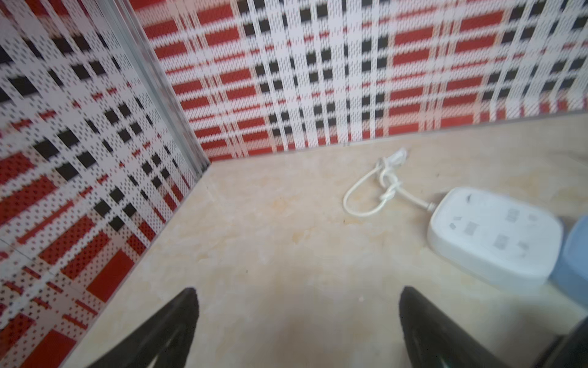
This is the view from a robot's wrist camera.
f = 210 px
**Question:** Checking: how far is the white socket block at <493, 235> from my camera right now in centimeters?
**Answer:** 20.8

**Question:** Camera-wise, the surface at <249, 356> or the surface at <166, 270>, which is closer?
**Answer:** surface at <249, 356>

**Question:** What is the distance between the camera and the surface at <466, 99> in centimeters?
**Answer:** 45.4

**Question:** Compare the depth of the surface at <464, 307> and the surface at <253, 174>; which is closer to the camera?
**Answer:** surface at <464, 307>

